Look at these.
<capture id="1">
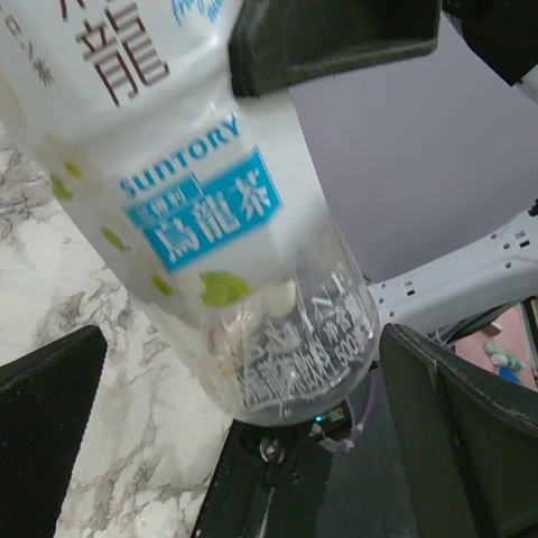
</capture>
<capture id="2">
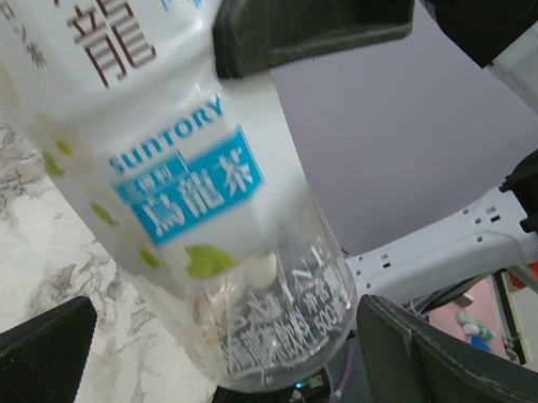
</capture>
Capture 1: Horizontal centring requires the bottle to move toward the right.
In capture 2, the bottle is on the left.
